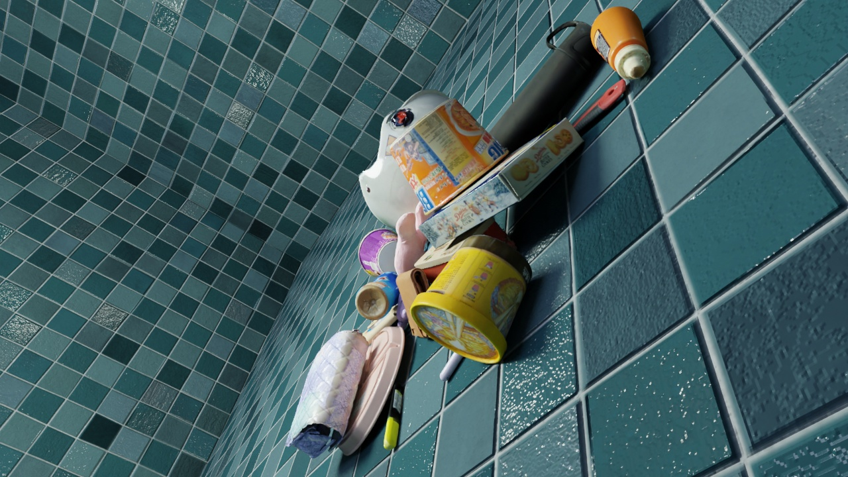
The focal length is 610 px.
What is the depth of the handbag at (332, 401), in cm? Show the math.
Opposite edges: (350, 330), (310, 457)
Physical size ≈ 22.4 cm
Size in the image = √((350 − 310)² + (457 − 330)²) = 133 px
Distance from the camera = focal length × physical size / size in the image = 610 × 22.4 / 133 = 102.7 cm
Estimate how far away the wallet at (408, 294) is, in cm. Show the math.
Opposite edges: (407, 271), (427, 336)
Physical size ≈ 10.7 cm
Size in the image = √((427 − 407)² + (336 − 271)²) = 68 px
Distance from the camera = focal length × physical size / size in the image = 610 × 10.7 / 68 = 96.0 cm
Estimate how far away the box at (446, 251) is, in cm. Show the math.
Opposite edges: (415, 267), (503, 230)
Physical size ≈ 13.9 cm
Size in the image = √((503 − 415)² + (267 − 230)²) = 95 px
Distance from the camera = focal length × physical size / size in the image = 610 × 13.9 / 95 = 89.3 cm
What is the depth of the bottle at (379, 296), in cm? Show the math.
Opposite edges: (379, 275), (379, 319)
Physical size ≈ 8.3 cm
Size in the image = 319 − 275 = 44 px
Distance from the camera = focal length × physical size / size in the image = 610 × 8.3 / 44 = 115.1 cm
